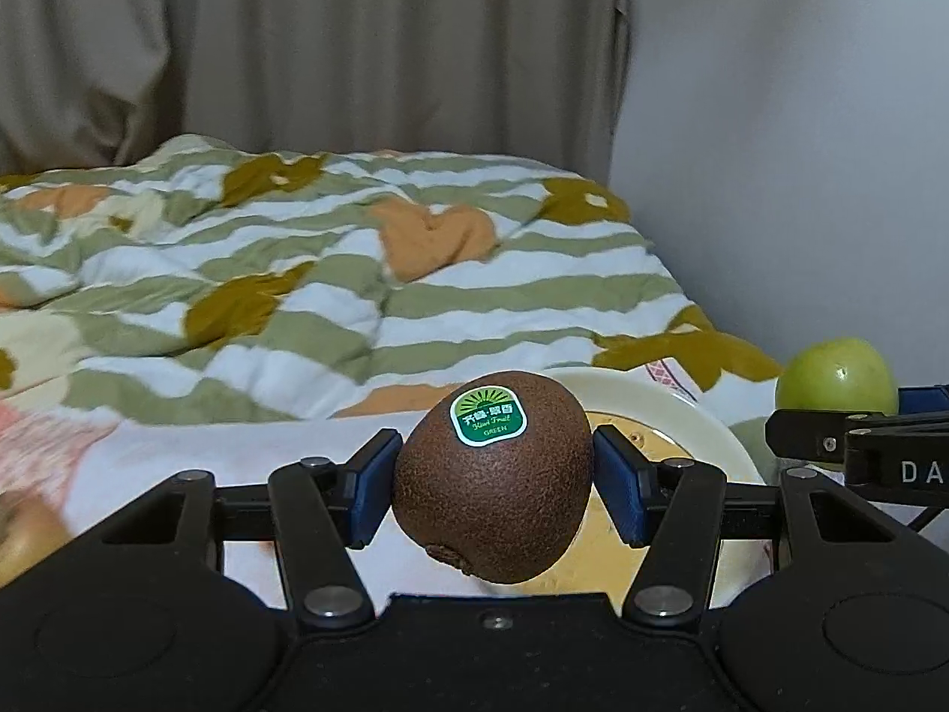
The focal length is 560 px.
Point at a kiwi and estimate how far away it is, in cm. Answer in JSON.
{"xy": [492, 476], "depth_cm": 12.6}
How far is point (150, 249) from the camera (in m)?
0.78
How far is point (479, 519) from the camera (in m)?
0.12
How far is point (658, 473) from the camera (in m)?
0.11
